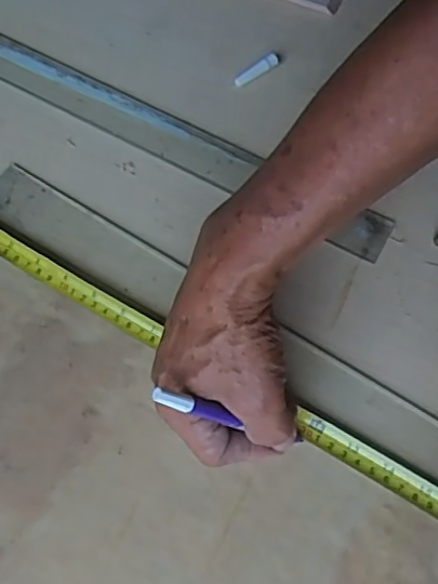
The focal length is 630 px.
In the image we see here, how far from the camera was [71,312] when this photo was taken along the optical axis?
45.0 centimetres

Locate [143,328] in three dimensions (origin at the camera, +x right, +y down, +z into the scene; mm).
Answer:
(-52, 25, 440)

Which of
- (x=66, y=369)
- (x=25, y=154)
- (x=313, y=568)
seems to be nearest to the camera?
(x=313, y=568)

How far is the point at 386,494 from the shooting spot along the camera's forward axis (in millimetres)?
397

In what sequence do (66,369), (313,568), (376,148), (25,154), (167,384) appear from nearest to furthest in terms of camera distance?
(376,148)
(167,384)
(313,568)
(66,369)
(25,154)

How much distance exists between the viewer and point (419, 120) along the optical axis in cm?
27.0

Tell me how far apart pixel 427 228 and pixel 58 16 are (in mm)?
355

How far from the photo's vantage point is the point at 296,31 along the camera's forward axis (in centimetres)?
51.9

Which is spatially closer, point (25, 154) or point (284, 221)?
point (284, 221)

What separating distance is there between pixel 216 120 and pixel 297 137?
8.09 inches

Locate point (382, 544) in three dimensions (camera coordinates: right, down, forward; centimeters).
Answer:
(10.1, 15.5, 39.1)

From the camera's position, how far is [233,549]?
0.397 metres

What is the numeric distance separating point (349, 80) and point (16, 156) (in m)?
0.305

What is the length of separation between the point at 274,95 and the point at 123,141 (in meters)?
0.127

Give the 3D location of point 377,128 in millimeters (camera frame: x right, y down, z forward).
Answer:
(71, -73, 275)

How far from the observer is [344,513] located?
398 millimetres

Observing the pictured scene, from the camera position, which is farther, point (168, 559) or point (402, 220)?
point (402, 220)

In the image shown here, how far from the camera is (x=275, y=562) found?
393 mm

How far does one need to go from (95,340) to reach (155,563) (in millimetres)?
149

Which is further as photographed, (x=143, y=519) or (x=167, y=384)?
(x=143, y=519)

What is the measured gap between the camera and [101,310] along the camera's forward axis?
0.447 meters

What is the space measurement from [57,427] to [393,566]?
0.229 meters

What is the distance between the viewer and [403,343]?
43.3 centimetres
